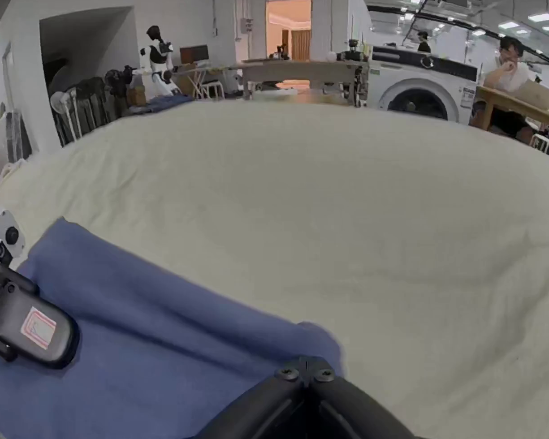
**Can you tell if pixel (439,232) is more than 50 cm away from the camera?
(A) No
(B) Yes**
A

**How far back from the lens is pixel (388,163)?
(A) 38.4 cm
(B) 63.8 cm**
A

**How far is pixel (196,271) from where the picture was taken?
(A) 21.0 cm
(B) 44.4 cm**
A

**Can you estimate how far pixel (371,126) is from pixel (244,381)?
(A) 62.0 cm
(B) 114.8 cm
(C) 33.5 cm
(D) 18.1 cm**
A

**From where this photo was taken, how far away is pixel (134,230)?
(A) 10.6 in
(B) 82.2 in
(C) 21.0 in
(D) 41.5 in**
A

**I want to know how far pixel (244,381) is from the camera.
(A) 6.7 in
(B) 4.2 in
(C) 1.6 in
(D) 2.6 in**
A

